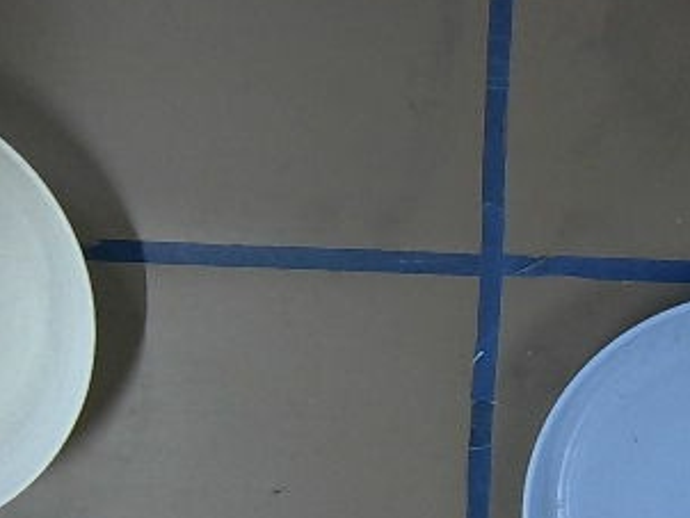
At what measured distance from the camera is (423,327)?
47.5 cm

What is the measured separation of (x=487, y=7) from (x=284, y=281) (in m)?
0.148

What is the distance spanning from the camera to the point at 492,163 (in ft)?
1.521

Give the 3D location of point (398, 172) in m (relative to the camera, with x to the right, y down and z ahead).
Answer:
(0.024, -0.038, 0.468)

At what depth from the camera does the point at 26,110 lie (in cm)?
48.1

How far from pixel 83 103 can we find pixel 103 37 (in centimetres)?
3.0

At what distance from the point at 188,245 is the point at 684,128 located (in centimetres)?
22.3

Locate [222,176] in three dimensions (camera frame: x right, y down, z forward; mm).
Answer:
(-53, -36, 476)

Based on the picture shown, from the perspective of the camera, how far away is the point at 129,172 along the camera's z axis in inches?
18.89

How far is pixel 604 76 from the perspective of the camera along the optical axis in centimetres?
45.5

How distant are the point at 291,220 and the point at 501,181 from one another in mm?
94

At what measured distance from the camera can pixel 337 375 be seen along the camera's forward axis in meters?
0.481

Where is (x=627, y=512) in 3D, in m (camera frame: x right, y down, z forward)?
(0.129, 0.116, 0.471)

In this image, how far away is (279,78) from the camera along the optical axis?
0.468 meters

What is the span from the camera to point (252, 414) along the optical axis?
1.597 feet

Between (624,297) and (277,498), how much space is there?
184 millimetres

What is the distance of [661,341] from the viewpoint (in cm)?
45.2

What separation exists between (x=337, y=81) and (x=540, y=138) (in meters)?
0.091
